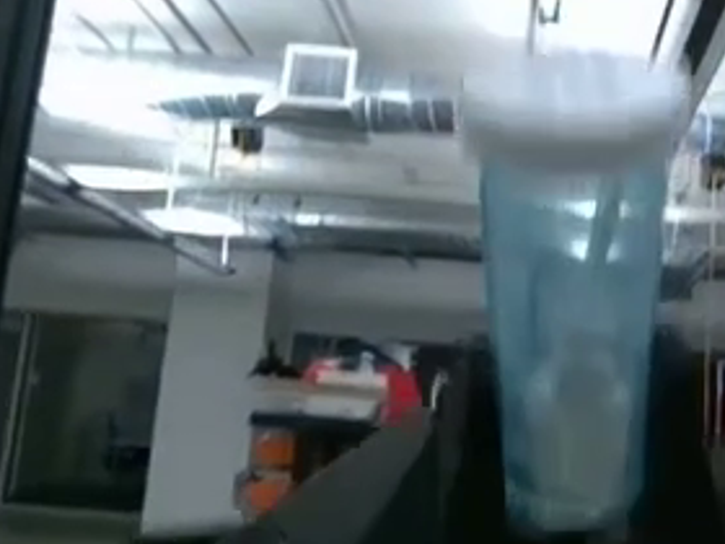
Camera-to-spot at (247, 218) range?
The camera is 514 cm from the spot at (247, 218).

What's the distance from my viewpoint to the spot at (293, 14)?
Looks like 382 cm.

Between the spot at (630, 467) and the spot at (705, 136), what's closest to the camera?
Looks like the spot at (630, 467).

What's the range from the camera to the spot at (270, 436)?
Roughly 261 cm.

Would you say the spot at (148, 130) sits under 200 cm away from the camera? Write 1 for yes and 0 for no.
0

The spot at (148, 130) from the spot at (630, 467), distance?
About 471 cm apart.

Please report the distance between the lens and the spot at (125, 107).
About 439 cm from the camera.

